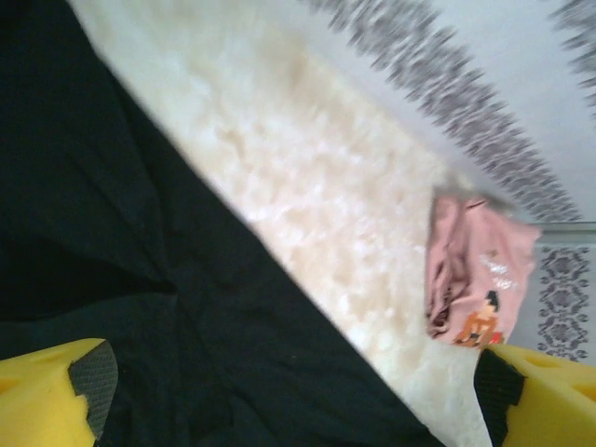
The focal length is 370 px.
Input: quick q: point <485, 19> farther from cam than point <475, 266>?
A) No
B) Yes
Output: A
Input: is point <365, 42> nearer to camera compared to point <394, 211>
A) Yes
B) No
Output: A
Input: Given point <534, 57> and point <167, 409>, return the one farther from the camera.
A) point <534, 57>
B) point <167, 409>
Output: A
